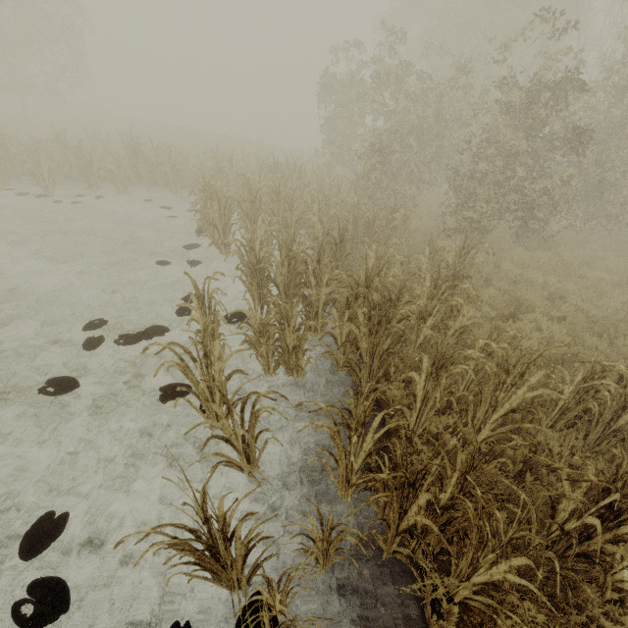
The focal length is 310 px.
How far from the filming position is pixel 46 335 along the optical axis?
610cm

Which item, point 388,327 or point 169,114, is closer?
point 388,327

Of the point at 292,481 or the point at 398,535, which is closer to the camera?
the point at 398,535

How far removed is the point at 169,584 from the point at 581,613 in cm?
400

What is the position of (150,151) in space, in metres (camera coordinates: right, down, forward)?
(-7.03, -6.99, 13.52)

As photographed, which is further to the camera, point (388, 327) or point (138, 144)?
point (138, 144)

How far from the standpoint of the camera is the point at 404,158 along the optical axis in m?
12.0

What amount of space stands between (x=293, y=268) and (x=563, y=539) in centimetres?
505

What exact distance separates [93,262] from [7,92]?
27.4m

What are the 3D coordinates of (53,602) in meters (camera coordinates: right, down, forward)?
(-2.32, 2.57, 2.79)

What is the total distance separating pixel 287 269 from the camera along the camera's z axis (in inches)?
238

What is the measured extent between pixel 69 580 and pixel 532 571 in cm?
461

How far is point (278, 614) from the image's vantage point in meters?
2.76

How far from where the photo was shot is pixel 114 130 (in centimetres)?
2480

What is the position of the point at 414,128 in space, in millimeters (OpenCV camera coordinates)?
(3914, -7236, 12219)

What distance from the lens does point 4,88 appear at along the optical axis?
23641mm

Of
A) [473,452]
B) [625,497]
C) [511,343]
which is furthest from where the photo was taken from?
[511,343]

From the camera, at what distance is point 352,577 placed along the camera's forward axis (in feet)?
10.6

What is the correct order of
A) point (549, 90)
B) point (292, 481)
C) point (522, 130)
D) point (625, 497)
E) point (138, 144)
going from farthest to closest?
point (138, 144)
point (522, 130)
point (549, 90)
point (292, 481)
point (625, 497)

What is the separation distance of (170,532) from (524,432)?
463 centimetres

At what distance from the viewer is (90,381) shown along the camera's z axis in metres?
5.30

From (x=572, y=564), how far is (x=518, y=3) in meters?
23.4

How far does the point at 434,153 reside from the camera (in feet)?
37.9
